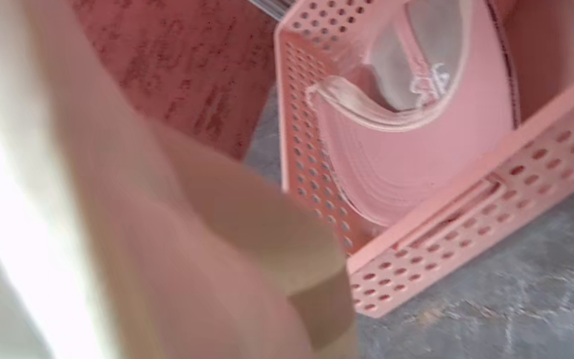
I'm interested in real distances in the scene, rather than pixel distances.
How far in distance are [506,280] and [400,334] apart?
0.092 m

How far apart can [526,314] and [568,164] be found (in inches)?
3.48

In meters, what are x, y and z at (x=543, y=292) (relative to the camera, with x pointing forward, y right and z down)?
(0.301, 0.152, 0.060)

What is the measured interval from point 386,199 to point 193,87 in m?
0.449

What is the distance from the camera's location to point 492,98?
1.083 ft

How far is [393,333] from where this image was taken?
384 mm

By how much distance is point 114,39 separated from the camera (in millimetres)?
694

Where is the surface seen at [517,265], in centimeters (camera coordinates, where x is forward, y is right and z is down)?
(32.0, 14.5, 4.9)

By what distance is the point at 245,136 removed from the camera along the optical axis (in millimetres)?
806

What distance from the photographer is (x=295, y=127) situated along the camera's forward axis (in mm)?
471

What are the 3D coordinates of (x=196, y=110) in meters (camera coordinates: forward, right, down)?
(0.761, -0.137, -0.102)

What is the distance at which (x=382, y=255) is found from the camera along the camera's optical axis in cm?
31.0

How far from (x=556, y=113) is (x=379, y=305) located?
0.631 feet

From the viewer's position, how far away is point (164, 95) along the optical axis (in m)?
0.735

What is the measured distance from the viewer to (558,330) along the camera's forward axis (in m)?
0.288

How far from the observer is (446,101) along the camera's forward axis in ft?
1.254

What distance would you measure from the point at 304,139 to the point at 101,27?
1.266 ft
